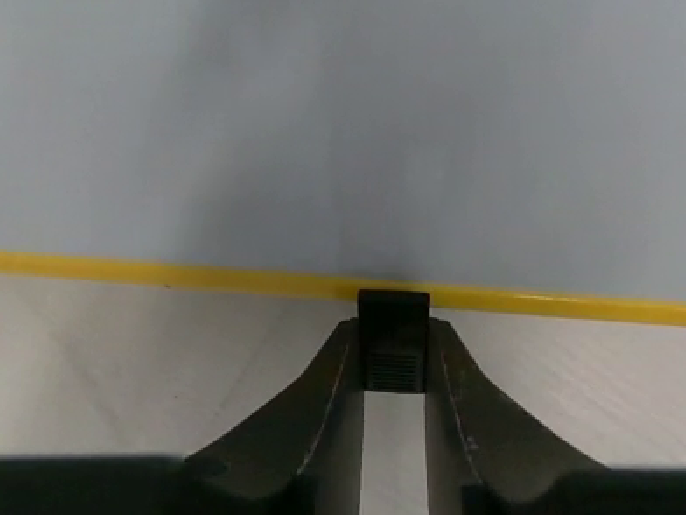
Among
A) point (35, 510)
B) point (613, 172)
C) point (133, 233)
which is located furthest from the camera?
point (133, 233)

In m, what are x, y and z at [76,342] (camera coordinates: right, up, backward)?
(-0.065, -0.021, -0.172)

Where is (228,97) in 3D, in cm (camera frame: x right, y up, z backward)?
(-2.5, 3.5, -15.2)

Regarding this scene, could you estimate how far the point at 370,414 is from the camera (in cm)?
16.6

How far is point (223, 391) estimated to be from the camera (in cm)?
16.9

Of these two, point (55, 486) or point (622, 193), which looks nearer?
point (55, 486)

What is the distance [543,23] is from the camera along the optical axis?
14.0 centimetres

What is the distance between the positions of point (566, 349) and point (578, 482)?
0.130 m

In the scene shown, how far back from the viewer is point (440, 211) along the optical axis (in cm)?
15.2

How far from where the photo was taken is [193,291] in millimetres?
165

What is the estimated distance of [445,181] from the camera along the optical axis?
0.494ft

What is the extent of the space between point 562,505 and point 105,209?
14.8 centimetres

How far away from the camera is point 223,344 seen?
0.167 meters

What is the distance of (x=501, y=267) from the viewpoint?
15.3 centimetres

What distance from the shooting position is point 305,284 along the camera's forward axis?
0.163 meters

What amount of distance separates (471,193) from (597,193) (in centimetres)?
2.8

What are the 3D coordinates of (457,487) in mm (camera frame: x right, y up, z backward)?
(12, -23, -67)

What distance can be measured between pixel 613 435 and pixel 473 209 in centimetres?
6.5

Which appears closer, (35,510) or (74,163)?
(35,510)

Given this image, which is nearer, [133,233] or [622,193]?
[622,193]

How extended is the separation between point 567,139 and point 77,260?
0.385 ft

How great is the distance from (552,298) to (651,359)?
2.8cm

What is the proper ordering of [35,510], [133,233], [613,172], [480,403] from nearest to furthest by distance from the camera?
[35,510] → [480,403] → [613,172] → [133,233]
